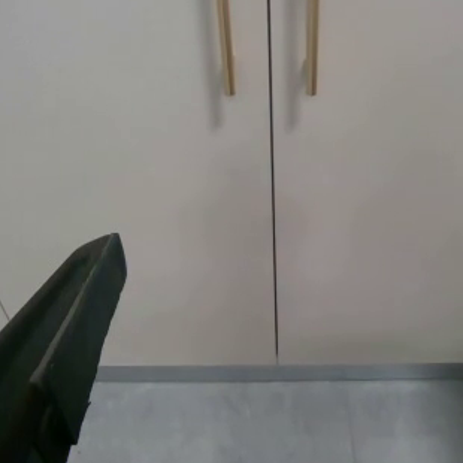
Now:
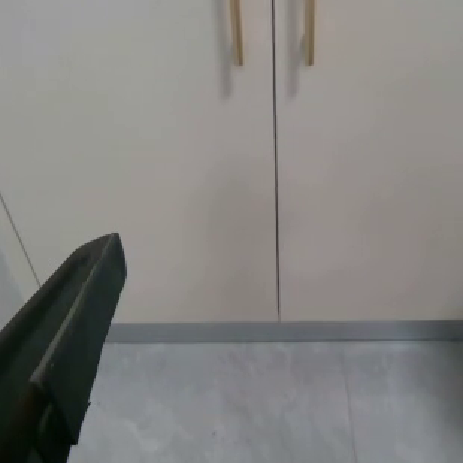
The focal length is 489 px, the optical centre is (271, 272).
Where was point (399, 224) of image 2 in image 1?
[411, 264]
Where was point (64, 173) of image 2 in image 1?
[34, 212]
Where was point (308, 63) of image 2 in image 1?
[310, 92]
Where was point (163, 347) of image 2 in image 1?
[151, 386]
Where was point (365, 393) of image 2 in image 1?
[371, 441]
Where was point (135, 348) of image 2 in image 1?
[121, 388]
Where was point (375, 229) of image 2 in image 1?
[384, 269]
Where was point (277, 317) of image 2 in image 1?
[275, 360]
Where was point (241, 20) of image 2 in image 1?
[232, 42]
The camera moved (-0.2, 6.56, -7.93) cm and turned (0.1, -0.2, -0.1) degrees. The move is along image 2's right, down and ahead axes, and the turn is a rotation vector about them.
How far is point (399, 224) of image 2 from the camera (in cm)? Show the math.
Same point in image 1: (411, 264)
Lens distortion: small
Without the rotation = (411, 264) rotated by (-0.1, 0.2, 0.1) degrees = (413, 265)
Shift in y = 265 - 224 = 41 px
Pixels from centre = 265 - 272 = -7 px
Depth = (focal length × move down - pixels from centre × move ahead) / shift = (489 × 6.56 - (-7) × (-7.93)) / 41 = (3207.84 - 55.51) / 41 = 3152.33 / 41 = 76.9 cm
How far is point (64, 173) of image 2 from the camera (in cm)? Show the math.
Same point in image 1: (34, 212)
Lens distortion: small
Without the rotation = (34, 212) rotated by (-0.1, 0.2, 0.1) degrees = (36, 213)
Shift in y = 213 - 173 = 40 px
Pixels from centre = 213 - 272 = -59 px
Depth = (focal length × move down - pixels from centre × move ahead) / shift = (489 × 6.56 - (-59) × (-7.93)) / 40 = (3207.84 - 467.87) / 40 = 2739.97 / 40 = 68.5 cm
